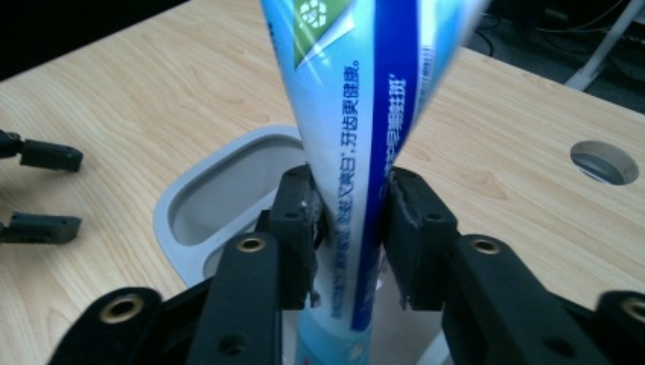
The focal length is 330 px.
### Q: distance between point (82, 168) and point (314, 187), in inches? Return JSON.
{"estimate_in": 11.5}

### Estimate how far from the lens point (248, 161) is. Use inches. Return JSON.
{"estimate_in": 6.0}

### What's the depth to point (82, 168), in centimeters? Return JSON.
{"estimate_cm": 29.5}

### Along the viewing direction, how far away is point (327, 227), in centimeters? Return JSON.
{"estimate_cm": 9.2}

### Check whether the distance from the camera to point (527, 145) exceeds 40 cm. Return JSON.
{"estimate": false}

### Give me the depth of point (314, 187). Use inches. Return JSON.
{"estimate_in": 3.8}

